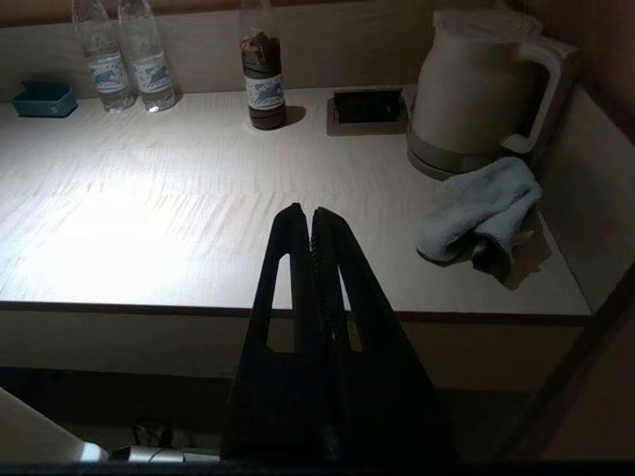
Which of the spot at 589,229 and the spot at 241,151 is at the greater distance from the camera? the spot at 241,151
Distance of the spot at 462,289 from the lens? 48.1 centimetres
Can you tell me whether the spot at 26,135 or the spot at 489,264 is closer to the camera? the spot at 489,264
